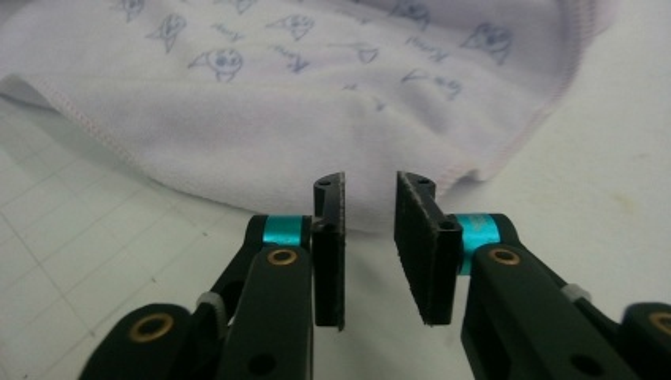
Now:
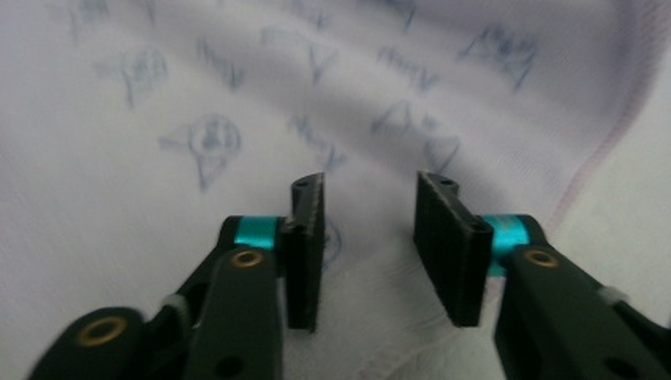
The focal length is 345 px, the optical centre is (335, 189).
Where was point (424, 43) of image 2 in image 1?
[436, 38]
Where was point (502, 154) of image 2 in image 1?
[493, 98]
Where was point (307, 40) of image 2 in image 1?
[355, 34]
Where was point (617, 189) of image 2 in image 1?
[570, 117]
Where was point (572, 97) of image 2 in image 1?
[537, 69]
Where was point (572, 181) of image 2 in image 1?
[540, 112]
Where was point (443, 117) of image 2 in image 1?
[452, 78]
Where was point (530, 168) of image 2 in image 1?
[512, 105]
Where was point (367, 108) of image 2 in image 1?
[401, 72]
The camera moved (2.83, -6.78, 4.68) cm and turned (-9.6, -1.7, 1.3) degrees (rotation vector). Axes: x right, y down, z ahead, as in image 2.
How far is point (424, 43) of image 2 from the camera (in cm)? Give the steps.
Same point in image 1: (436, 38)
Lens distortion: small
With the camera's turn undone = (436, 38) rotated by (9.6, 1.7, -1.3) degrees = (453, -42)
Disparity in y = -42 - 43 = -85 px
Pixels from centre = -42 - 189 = -231 px
Depth = (focal length · move down - pixels from centre · move ahead) / disparity = (345 · (-6.78) - (-231) · 4.68) / (-85) = (-2339.1 - (-1081.08)) / (-85) = -1258.02 / (-85) = 14.8 cm
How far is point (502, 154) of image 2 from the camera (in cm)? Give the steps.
Same point in image 1: (493, 98)
Lens distortion: small
With the camera's turn undone = (493, 98) rotated by (9.6, 1.7, -1.3) degrees = (513, 27)
Disparity in y = 27 - 154 = -127 px
Pixels from centre = 27 - 189 = -162 px
Depth = (focal length · move down - pixels from centre · move ahead) / disparity = (345 · (-6.78) - (-162) · 4.68) / (-127) = (-2339.1 - (-758.16)) / (-127) = -1580.94 / (-127) = 12.4 cm
